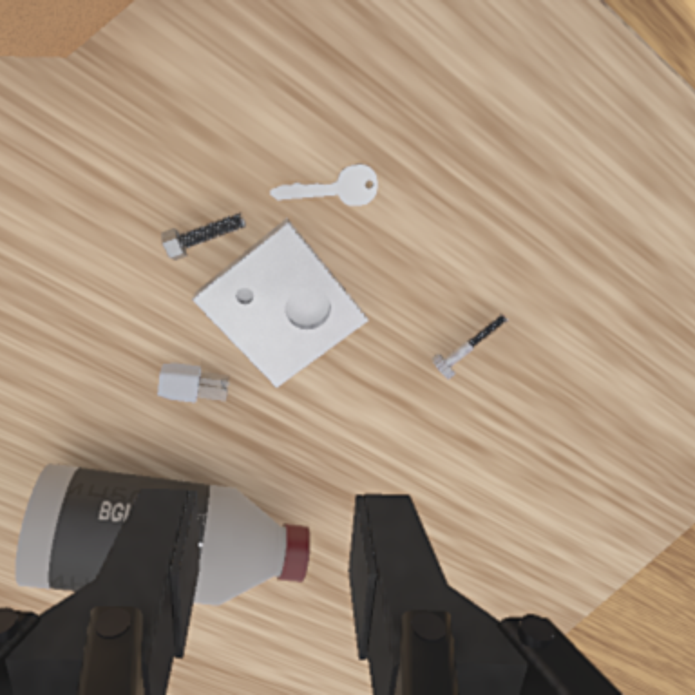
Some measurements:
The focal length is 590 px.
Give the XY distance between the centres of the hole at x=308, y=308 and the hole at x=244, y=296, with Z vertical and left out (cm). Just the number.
3.1

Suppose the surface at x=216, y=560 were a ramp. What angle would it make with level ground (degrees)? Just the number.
29

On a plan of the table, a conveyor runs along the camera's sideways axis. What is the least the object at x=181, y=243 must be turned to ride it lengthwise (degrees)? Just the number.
17

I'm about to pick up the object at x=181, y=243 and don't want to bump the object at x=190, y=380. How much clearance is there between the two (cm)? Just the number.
5.6

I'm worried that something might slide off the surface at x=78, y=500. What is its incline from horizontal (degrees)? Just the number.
69

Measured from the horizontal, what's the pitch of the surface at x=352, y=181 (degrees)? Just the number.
1

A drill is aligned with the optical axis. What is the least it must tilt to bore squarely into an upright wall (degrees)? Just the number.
63

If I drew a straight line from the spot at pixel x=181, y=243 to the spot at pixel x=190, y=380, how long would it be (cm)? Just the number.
6.9

